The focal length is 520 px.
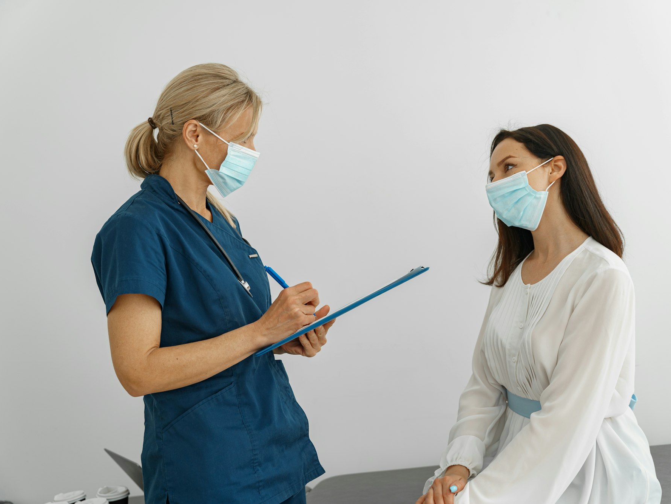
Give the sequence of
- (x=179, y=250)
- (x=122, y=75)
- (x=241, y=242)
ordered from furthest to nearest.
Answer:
(x=122, y=75) → (x=241, y=242) → (x=179, y=250)

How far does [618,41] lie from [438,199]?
1.24m

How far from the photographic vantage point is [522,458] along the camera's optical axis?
1.32m

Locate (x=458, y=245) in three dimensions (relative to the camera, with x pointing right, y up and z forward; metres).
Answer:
(0.64, 0.04, 2.70)

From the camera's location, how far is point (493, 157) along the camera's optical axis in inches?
64.7

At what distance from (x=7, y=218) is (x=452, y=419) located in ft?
8.17

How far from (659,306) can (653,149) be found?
822 mm

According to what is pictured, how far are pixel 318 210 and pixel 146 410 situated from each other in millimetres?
1488

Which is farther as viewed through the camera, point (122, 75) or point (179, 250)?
point (122, 75)

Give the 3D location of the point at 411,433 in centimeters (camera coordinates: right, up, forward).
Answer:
(41, -97, 277)

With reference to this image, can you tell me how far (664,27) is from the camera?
2653 millimetres

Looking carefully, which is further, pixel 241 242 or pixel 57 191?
pixel 57 191

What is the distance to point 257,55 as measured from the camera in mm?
2665

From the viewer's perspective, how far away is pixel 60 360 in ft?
8.85

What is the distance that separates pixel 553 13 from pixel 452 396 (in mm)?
2055

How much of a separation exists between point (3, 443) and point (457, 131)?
2832 mm

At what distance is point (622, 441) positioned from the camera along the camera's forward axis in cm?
136

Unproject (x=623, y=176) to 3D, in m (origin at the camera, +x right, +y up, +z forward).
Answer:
(1.50, 0.39, 2.67)

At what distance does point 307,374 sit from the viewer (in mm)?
2743

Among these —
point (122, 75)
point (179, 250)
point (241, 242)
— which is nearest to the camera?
point (179, 250)

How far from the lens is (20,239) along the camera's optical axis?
266 centimetres

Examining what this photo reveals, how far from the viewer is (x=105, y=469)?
278cm

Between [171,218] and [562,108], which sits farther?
[562,108]
